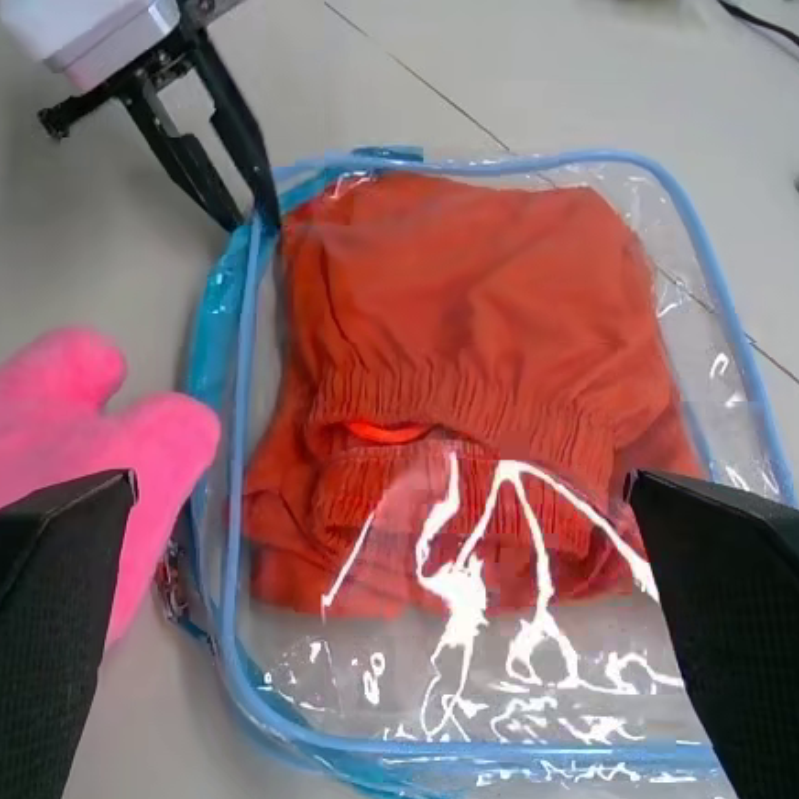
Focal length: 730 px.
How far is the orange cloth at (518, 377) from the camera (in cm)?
27.4
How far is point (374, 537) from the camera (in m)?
0.23
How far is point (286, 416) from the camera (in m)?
0.25
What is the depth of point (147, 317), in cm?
29.5
